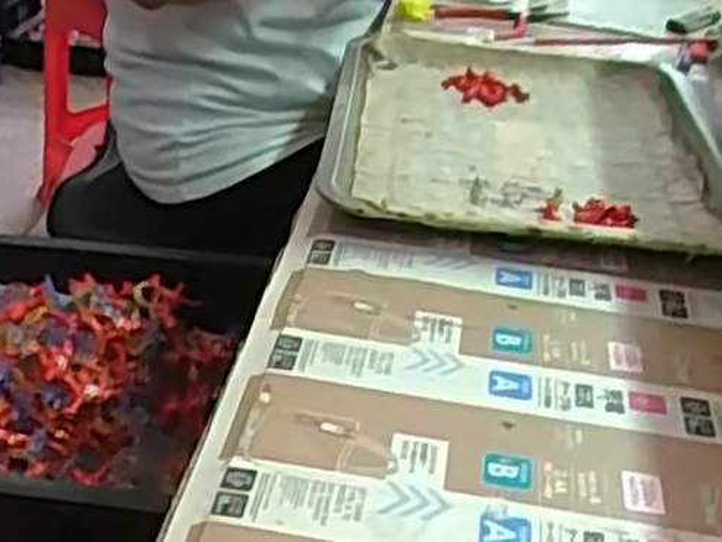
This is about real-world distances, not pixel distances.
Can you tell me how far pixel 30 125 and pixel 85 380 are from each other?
2.169 meters

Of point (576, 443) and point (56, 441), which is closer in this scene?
point (576, 443)

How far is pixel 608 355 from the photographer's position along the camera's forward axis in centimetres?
50.3

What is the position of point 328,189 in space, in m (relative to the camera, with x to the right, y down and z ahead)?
(-0.018, -0.046, 0.586)

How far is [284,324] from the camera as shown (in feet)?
1.663

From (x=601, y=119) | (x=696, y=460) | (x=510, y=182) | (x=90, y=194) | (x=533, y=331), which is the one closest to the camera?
(x=696, y=460)

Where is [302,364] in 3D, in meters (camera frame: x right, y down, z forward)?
(-0.027, 0.043, 0.480)

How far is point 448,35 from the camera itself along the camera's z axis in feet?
2.878

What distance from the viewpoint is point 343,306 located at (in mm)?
519

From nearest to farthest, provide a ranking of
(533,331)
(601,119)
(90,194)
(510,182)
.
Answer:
(533,331), (510,182), (601,119), (90,194)

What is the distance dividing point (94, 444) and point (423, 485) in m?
0.421

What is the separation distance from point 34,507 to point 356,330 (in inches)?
10.68

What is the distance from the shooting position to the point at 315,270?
55.2cm

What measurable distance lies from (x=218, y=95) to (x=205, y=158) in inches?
2.72

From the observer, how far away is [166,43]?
1.031m

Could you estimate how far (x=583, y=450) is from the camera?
443 millimetres

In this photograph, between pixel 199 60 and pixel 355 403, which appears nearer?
pixel 355 403

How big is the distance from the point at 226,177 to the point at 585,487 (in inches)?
28.23

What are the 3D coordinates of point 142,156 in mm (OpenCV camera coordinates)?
(-243, -128, 1141)

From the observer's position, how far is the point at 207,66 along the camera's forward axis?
1.039 meters

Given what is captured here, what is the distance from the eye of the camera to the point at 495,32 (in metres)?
0.917

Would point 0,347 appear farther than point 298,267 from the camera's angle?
Yes

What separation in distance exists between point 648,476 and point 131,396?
0.456 metres
